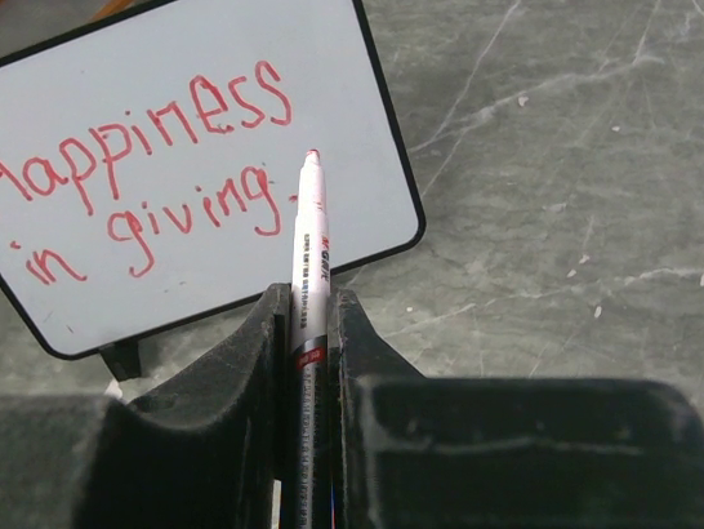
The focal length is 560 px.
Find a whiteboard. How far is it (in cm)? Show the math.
Pixel: (112, 147)
Endpoints: (111, 18), (222, 308)
Apparent size = √((222 - 111)² + (308 - 18)²) = 311 px
True size ≈ 20.7 cm
Distance = focal length × true size / apparent size = 560 × 20.7 / 311 = 37.3 cm
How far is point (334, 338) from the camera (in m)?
0.127
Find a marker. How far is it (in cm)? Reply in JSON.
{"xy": [306, 489], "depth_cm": 10.3}
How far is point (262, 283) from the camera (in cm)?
40.7
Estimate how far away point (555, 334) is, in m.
0.382
